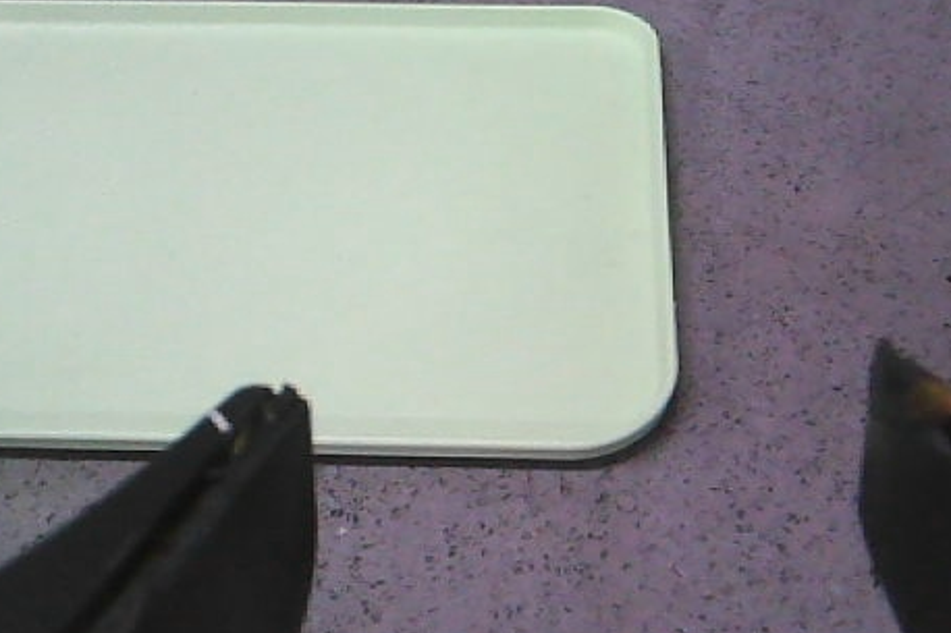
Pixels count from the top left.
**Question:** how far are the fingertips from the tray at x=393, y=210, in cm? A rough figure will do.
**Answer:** 31

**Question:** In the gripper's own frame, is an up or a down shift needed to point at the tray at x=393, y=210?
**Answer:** down

